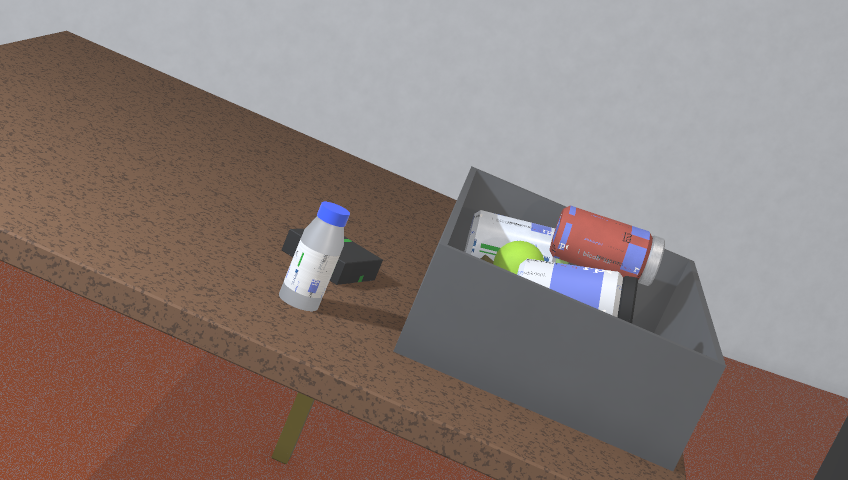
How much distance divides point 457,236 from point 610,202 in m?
3.546

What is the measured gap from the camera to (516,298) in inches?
53.22

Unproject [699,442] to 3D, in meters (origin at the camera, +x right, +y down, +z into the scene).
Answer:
(0.879, 0.646, 4.457)

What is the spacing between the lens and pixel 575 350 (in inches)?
53.46

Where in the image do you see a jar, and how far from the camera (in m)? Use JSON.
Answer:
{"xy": [606, 245], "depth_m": 1.589}

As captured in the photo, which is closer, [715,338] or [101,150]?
[715,338]

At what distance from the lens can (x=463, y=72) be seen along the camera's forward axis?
497.5cm

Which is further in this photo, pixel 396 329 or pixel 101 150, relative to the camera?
pixel 101 150

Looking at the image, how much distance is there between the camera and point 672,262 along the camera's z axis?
1.727 meters

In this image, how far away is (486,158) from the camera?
509.8cm

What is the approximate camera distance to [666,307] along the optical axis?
173.9 cm

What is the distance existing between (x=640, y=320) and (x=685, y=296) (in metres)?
0.112

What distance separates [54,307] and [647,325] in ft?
6.916

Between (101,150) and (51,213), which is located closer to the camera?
(51,213)

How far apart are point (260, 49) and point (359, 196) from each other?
10.061 ft

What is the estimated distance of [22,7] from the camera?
4668mm

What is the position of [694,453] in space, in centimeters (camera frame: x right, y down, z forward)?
(84.1, 66.3, 434.3)

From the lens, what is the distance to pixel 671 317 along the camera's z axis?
5.510 ft
